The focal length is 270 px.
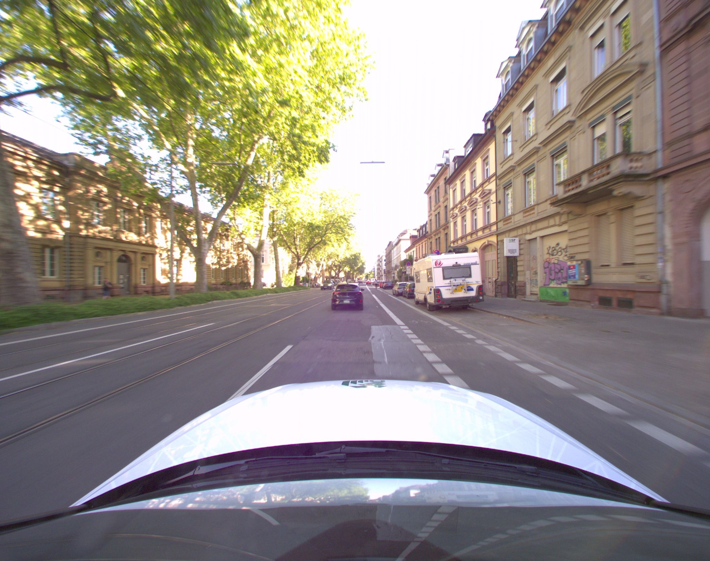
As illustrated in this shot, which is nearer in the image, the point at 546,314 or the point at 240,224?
the point at 546,314

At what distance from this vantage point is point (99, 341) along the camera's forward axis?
7.07m

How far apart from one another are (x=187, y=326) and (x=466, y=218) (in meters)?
23.7

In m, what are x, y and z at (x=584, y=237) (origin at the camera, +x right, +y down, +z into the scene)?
(9.64, -1.76, 11.41)

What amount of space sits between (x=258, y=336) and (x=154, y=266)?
27.9m

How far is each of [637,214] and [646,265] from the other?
1738 millimetres

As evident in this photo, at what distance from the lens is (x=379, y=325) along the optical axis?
9.17m

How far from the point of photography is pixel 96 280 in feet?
73.7

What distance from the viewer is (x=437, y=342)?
673 centimetres

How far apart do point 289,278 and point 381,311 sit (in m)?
54.6

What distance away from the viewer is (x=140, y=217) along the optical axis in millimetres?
26292

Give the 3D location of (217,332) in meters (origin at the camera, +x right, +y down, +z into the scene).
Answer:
(-4.33, 1.60, 8.10)

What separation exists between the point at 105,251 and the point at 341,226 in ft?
88.2

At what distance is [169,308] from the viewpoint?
1567 cm

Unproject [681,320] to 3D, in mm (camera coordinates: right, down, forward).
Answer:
(9085, 1165, 7502)

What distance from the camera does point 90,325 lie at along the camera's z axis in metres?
9.99

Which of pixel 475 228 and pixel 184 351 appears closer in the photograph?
pixel 184 351

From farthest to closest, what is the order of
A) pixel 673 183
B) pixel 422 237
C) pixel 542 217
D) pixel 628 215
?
pixel 422 237
pixel 542 217
pixel 628 215
pixel 673 183

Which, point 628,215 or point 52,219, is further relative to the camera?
point 52,219

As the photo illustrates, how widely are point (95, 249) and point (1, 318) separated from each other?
17550 millimetres

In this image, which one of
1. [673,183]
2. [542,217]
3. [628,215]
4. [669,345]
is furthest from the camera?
[542,217]

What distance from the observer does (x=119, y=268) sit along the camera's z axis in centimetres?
2459

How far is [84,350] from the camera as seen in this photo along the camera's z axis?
20.4 feet
